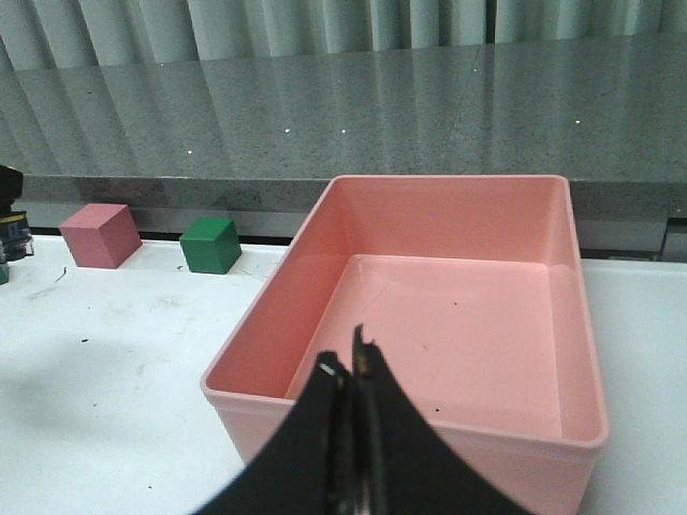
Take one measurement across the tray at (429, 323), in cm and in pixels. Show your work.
Real size ~ 24.4 cm
Opposite edges: (223, 345), (595, 345)
Apparent size = 595 - 223 = 372 px
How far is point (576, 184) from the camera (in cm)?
53.2
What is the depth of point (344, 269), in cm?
59.9
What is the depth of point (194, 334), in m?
0.548
